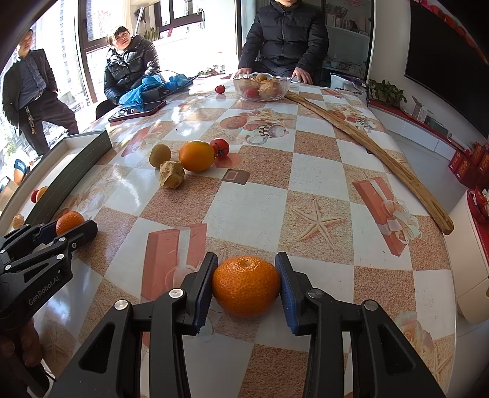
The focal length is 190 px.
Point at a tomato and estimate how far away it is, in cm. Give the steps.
Location: (221, 147)
Edge pixels: (216, 138), (225, 156)
Span in the image = sqrt((225 - 216)**2 + (156 - 138)**2) = 20 px
True span ~ 2.2 cm
Distance = focal length * true span / span in the image = 190 * 2.2 / 20 = 20.9 cm
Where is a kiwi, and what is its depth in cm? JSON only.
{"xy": [160, 154], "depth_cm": 18.9}
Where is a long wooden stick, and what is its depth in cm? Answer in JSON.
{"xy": [406, 177], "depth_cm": 16.7}
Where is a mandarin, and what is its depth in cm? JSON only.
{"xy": [247, 282], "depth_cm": 8.6}
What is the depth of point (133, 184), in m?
0.185
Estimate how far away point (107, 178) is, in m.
0.196
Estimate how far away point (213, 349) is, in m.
0.089
